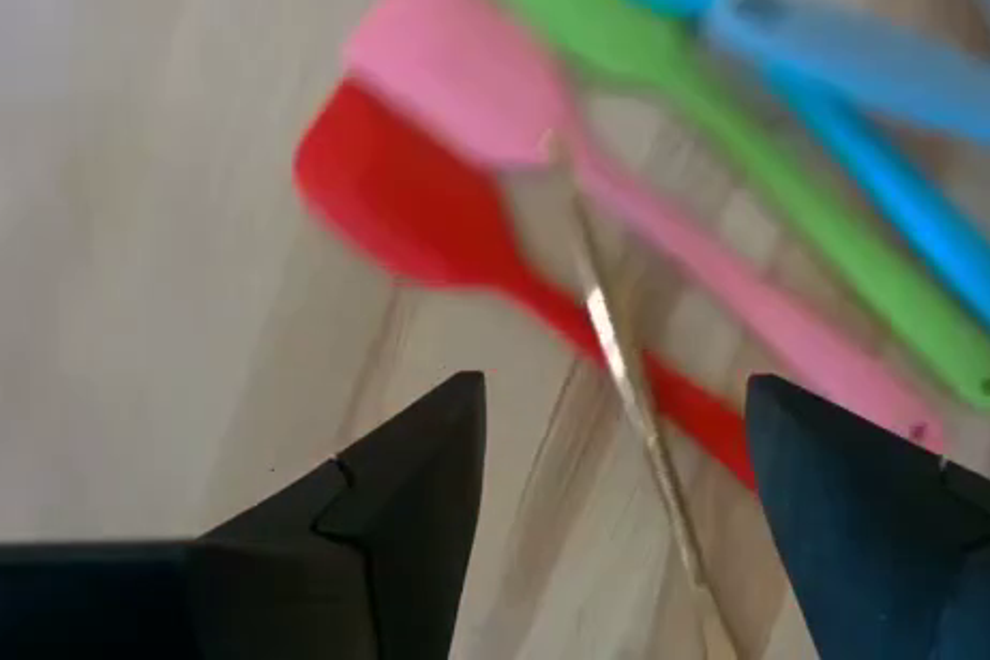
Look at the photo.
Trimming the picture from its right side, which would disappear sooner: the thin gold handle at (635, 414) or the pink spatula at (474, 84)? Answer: The thin gold handle
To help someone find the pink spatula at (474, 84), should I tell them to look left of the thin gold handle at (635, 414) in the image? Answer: Yes
